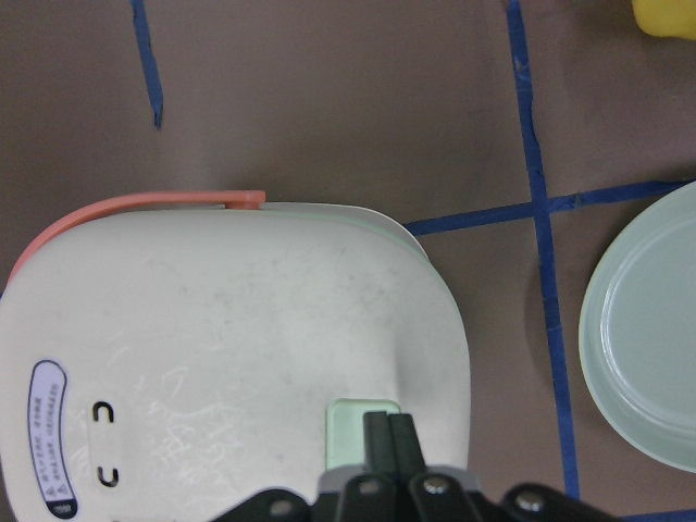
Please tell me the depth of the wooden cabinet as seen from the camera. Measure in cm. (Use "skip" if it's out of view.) skip
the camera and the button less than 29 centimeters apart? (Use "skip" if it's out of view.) Yes
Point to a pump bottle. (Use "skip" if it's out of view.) skip
